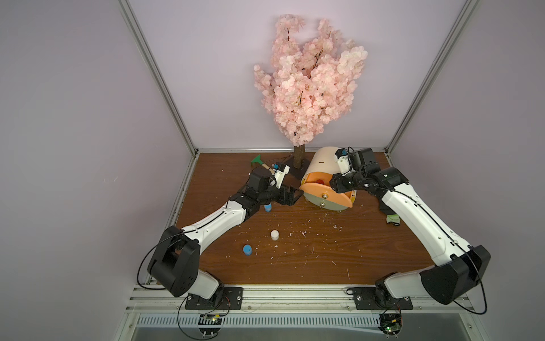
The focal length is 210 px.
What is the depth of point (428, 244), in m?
0.444
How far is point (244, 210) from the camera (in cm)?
59.4
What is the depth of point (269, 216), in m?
0.962
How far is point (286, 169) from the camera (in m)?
0.749
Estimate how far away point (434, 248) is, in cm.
43.2
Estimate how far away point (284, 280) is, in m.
0.797
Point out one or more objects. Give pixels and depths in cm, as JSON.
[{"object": "pink cherry blossom tree", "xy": [308, 86], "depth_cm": 64.1}]
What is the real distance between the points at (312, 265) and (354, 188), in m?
0.389
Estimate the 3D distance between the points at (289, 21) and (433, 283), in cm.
85.6
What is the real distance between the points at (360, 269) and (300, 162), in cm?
55.2
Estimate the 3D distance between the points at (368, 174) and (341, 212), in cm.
43.6
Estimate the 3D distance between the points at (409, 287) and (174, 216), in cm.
98.2
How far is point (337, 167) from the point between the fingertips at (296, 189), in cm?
19.1
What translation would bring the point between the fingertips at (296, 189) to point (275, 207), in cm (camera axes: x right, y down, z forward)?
-8.6, 10.1, 16.5
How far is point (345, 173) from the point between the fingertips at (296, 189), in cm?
21.7
